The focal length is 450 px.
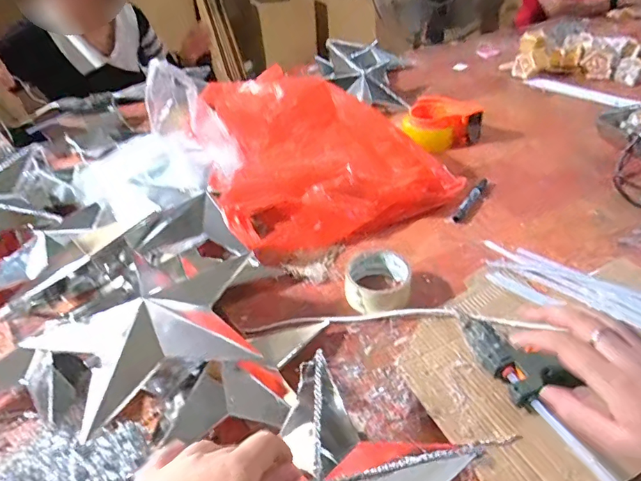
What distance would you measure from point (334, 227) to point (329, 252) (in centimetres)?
3.9

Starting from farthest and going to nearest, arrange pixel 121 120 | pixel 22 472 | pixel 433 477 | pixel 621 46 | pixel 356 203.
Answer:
pixel 621 46, pixel 121 120, pixel 356 203, pixel 22 472, pixel 433 477

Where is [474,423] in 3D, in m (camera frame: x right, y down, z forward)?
(0.154, 0.183, 0.451)

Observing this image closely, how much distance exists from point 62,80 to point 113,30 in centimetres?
20.6

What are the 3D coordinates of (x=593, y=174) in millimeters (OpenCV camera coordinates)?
(502, -121, 829)

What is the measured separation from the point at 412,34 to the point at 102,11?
0.985m

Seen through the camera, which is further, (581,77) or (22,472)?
(581,77)

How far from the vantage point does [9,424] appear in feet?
1.629

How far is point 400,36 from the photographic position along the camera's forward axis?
64.68 inches

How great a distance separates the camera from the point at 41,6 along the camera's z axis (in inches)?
44.06

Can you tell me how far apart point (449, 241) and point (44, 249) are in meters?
0.600

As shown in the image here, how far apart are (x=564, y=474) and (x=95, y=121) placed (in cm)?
113.9

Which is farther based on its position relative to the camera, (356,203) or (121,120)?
(121,120)

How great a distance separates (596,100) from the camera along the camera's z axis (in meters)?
1.069

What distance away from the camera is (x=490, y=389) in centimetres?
48.3

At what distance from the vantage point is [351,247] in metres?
0.700

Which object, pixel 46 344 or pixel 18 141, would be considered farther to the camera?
pixel 18 141

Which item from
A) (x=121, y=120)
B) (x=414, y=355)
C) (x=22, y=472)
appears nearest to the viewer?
(x=22, y=472)

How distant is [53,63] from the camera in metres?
1.234

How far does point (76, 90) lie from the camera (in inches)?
50.53

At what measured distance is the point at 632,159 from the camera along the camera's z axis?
80.5cm

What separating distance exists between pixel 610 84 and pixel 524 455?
112.7 cm

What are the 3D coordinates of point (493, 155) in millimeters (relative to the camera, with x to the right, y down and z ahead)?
(341, -167, 891)
